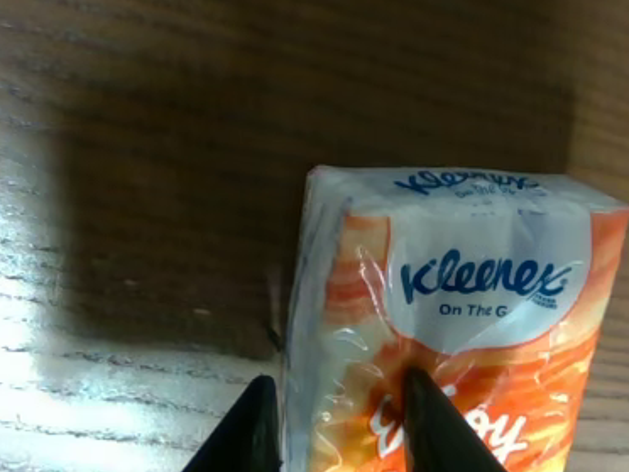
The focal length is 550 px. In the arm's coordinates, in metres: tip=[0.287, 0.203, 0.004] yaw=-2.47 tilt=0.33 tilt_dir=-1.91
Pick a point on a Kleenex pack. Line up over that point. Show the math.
Kleenex pack: at (470, 300)
Going straight down, the gripper lands at: (326, 422)
Gap right in the image ≈ 0.021 m
Gap up in the image ≈ 0.024 m
Image right, in the arm's axes = (cos(yaw), sin(yaw)) = (cos(-2.47), sin(-2.47)) = (-0.783, -0.622)
Image up, in the arm's axes = (-sin(yaw), cos(yaw)) = (0.622, -0.783)
Move = gap right * image right + gap up * image up = 0.021 * (-0.783, -0.622) + 0.024 * (0.622, -0.783) = (-0.002, -0.032) m
Target = tip + move = (0.287, 0.203) + (-0.002, -0.032) = (0.285, 0.171) m
Distance to move = sqrt((-0.002)^2 + (-0.032)^2) = 0.032 m
Lined up before the move (within 0.02 m)? 0.032 >= 0.02, so no
